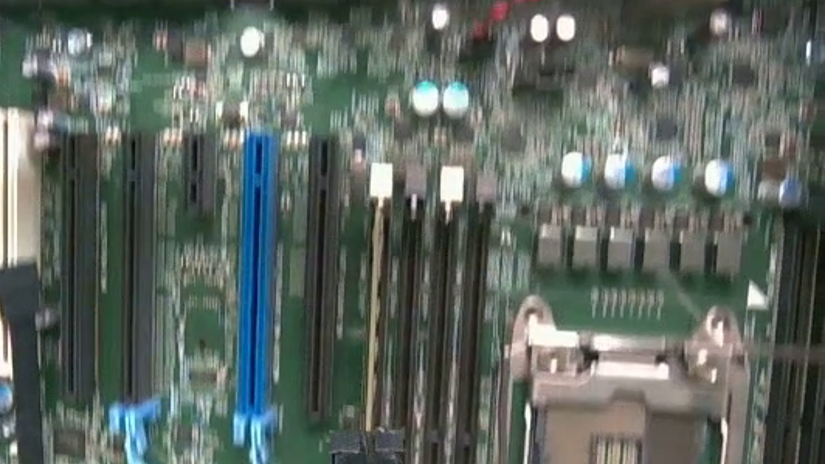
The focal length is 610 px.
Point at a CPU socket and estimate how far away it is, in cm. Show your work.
Position in the image: (622, 443)
Endpoints: (505, 425), (745, 439)
Size in pixels = √((745 - 505)² + (439 - 425)²) = 240 px
Actual size ≈ 7.4 cm
Distance = focal length · actual size / size in pixels = 610 · 7.4 / 240 = 18.8 cm
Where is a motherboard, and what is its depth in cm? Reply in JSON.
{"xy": [205, 325], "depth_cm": 20.5}
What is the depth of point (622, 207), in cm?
18.8
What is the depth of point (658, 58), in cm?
18.5
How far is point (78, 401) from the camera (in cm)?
20.2
